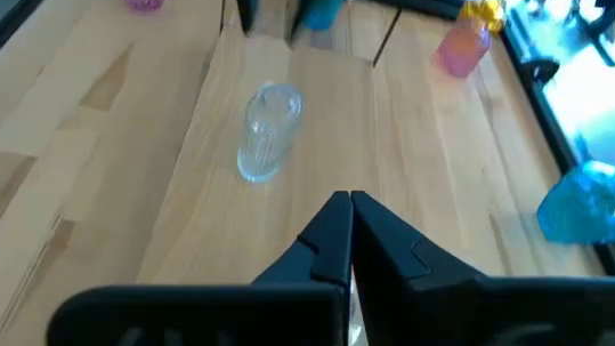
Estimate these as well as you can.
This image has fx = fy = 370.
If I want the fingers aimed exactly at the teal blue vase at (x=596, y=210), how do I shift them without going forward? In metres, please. 0.281 meters to the right, 0.146 meters down
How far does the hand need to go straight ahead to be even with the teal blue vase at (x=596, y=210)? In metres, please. 0.242 meters
